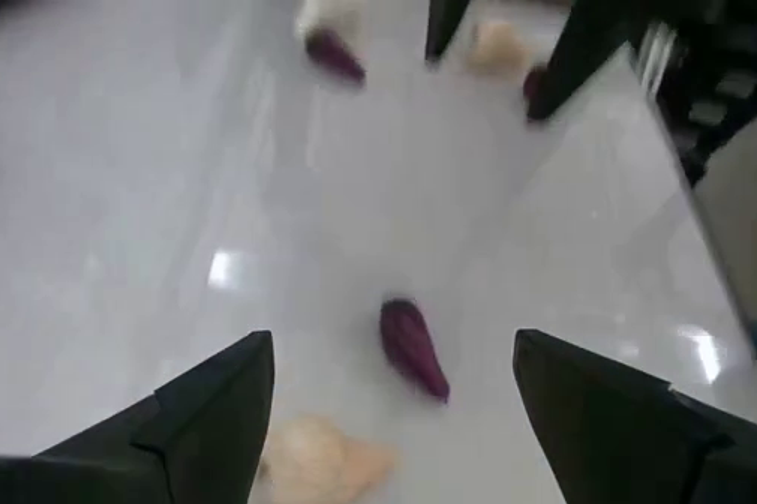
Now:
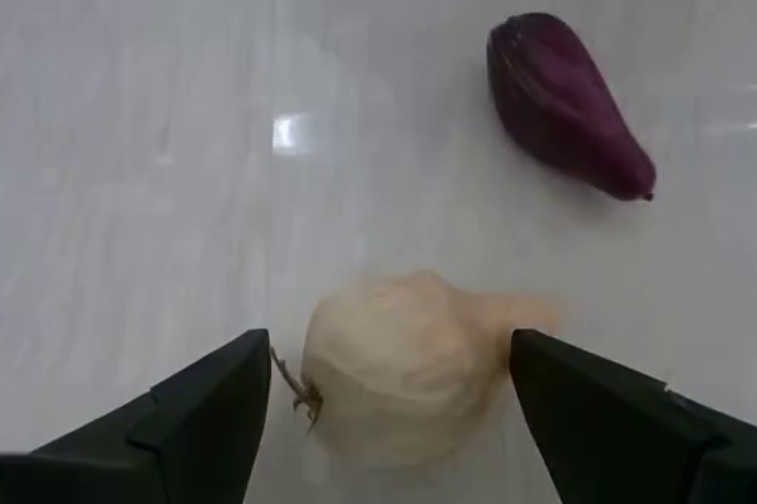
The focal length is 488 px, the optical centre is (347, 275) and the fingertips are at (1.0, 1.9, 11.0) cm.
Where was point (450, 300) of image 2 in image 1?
[337, 438]
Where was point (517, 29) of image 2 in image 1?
[398, 309]
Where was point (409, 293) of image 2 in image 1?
[318, 425]
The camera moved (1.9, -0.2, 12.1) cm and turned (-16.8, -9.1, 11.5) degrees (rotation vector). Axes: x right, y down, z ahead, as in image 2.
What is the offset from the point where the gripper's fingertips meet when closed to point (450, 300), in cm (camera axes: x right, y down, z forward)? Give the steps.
In image 1: (337, 438)
Lens distortion: small, but the parallax is too slight for a reliable depth
Depth ≈ 10.7 cm
Right of the camera = (x - centre x) × depth / focal length = (450 - 347) × 10.7 / 488 = 2.3 cm
Down from the camera = (y - centre y) × depth / focal length = (300 - 275) × 10.7 / 488 = 0.5 cm
Offset = (right, down, depth) - fingertips = (2.3, 0.5, 10.7) - (1.0, 1.9, 11.0) = (1.3, -1.4, -0.3) cm
Is that point where the fingertips would close? maybe
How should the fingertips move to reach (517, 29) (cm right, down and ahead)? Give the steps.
In image 1: (398, 309)
Lens distortion: small
With the camera's turn undone = (398, 309) rotated by (16.8, 9.1, -11.5) degrees = (472, 144)
Disparity in y = 144 - 29 = 115 px
Pixels from centre = 144 - 275 = -131 px
Depth = (focal length × move down - pixels from centre × move ahead) / disparity = (488 × (-0.2) - (-131) × 12.1) / 115 = (-97.6 - (-1585.1)) / 115 = 1487.5 / 115 = 12.9 cm
Right of the camera = (x - centre x) × depth / focal length = (517 - 347) × 12.9 / 488 = 4.5 cm
Down from the camera = (y - centre y) × depth / focal length = (29 - 275) × 12.9 / 488 = -6.5 cm
Offset = (right, down, depth) - fingertips = (4.5, -6.5, 12.9) - (1.0, 1.9, 11.0) = (3.5, -8.4, 1.9) cm
Is that point where the fingertips would close? no
